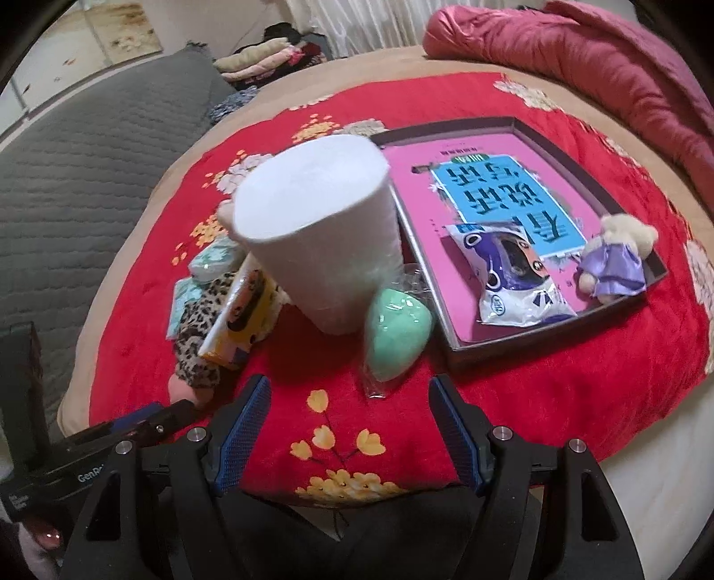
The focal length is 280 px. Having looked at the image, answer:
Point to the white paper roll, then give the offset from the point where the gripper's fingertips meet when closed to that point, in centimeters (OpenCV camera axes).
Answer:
(319, 232), offset (-1.6, -7.0, -0.5)

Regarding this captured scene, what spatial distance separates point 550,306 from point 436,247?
0.111 metres

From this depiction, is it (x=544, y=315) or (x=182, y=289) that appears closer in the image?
(x=544, y=315)

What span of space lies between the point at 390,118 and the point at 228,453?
0.526 meters

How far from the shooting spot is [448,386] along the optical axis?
0.339ft

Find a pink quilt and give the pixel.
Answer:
[603,67]

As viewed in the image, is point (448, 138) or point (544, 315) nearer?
point (544, 315)

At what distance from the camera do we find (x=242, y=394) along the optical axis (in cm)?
9.8

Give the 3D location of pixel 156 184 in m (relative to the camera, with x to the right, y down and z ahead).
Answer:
(-0.680, -0.419, 0.709)

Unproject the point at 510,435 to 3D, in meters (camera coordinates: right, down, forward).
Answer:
(0.051, 0.042, 0.071)

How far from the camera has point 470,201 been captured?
0.801 feet

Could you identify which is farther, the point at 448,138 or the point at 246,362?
the point at 448,138

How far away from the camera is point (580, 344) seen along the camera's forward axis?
144 mm

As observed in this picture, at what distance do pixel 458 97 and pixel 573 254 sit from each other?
1.475ft

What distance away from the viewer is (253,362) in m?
0.224

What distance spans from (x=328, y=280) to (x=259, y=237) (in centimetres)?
4.8

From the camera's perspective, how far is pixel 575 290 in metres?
0.167

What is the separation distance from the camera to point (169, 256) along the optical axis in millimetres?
363

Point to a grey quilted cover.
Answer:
(80, 170)

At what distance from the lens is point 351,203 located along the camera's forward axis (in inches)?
4.66
